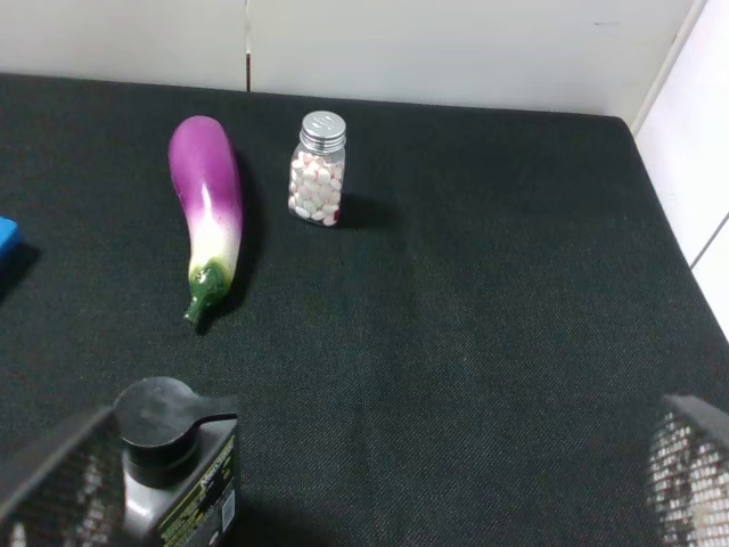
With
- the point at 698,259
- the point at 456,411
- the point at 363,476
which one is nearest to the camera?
the point at 363,476

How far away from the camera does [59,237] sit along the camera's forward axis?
0.503m

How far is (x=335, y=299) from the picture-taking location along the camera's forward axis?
495mm

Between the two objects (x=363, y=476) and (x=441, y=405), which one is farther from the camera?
(x=441, y=405)

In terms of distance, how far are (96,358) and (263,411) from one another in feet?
0.369

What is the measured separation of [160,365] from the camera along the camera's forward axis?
439 mm

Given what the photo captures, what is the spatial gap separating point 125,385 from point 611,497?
11.91 inches

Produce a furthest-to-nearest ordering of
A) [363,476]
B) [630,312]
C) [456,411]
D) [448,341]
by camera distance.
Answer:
[630,312], [448,341], [456,411], [363,476]

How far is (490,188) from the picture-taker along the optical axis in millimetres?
602

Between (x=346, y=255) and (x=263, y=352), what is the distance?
0.111 metres

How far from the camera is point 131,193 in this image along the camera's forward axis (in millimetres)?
545

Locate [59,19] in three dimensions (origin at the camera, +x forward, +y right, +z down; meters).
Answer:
(0.615, -0.268, -0.229)

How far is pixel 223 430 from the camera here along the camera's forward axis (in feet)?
0.980

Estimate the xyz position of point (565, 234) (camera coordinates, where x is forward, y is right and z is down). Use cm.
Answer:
(57.3, 17.0, -3.6)

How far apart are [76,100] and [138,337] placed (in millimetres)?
279

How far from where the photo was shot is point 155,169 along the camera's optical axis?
1.860 ft

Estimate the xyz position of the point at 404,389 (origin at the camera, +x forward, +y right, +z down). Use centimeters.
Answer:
(45.0, 2.8, 7.3)

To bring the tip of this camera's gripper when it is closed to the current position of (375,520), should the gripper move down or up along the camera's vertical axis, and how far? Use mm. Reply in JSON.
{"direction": "down", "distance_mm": 105}

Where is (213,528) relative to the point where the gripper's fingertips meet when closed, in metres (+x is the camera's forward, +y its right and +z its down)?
(0.216, -0.076, 0.090)

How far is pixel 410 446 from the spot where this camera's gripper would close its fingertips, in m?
0.312

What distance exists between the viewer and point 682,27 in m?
0.650

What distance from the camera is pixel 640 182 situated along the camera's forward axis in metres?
0.634

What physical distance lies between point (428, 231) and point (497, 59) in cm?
22.1

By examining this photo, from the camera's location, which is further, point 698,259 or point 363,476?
point 698,259

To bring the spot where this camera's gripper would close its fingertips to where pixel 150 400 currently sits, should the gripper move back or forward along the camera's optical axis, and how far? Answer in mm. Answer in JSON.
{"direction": "forward", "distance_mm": 147}

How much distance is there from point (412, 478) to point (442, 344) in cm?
10.4
